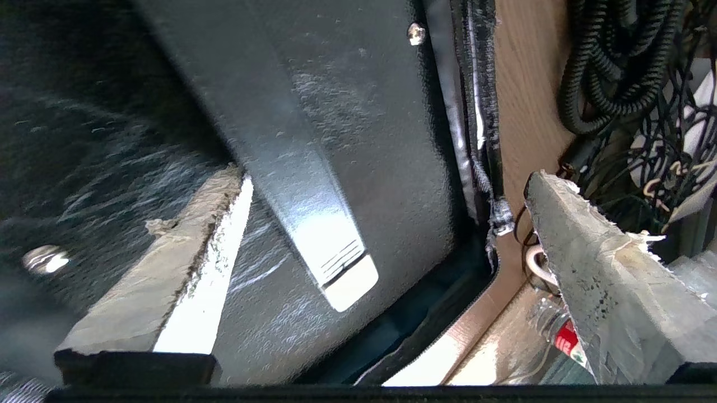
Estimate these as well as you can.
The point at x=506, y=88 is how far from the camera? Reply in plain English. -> The point at x=506, y=88 appears at a camera distance of 0.413 m.
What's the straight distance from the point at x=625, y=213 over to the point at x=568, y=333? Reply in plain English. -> The Euclidean distance from the point at x=625, y=213 to the point at x=568, y=333 measures 0.242 m.
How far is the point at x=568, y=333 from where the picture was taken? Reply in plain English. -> The estimated depth of the point at x=568, y=333 from the camera is 0.573 m.
